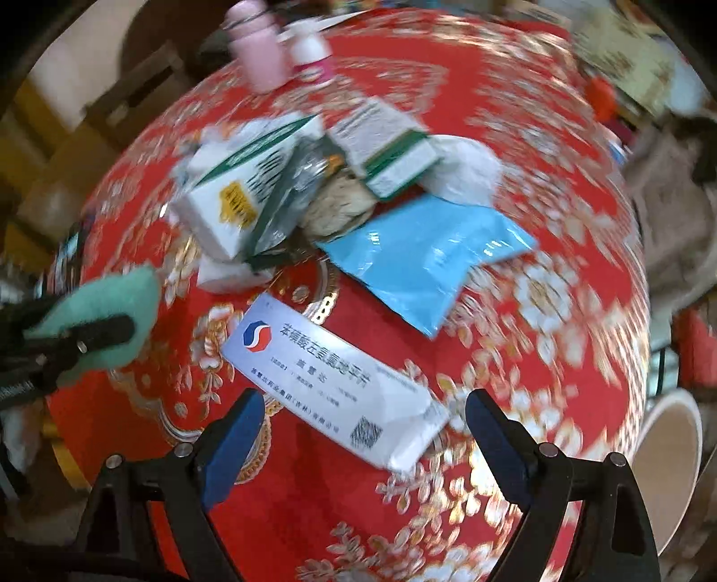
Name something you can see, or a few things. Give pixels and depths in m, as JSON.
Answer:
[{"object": "red-and-blue round logo", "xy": [257, 336], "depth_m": 0.163}]

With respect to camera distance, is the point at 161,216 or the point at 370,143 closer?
the point at 370,143

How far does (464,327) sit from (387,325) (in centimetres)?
4.6

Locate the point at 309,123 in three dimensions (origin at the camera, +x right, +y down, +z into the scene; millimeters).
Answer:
(-35, -134, 154)

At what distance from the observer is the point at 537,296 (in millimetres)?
156

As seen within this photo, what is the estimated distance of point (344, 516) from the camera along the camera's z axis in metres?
0.125

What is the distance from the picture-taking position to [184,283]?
18.4 centimetres

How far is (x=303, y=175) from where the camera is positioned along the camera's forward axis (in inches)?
4.84

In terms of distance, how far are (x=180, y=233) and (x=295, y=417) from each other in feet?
0.631

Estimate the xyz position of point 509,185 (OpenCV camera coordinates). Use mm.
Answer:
(124, -111, 188)

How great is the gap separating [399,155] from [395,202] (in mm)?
39

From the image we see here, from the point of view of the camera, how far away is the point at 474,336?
15.2cm

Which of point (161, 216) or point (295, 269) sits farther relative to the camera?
point (161, 216)

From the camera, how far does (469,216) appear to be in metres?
0.146

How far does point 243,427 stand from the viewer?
0.290ft

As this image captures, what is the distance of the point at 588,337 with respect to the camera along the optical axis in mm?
142

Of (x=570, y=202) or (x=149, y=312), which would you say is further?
(x=570, y=202)

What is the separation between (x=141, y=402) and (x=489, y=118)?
0.430 metres
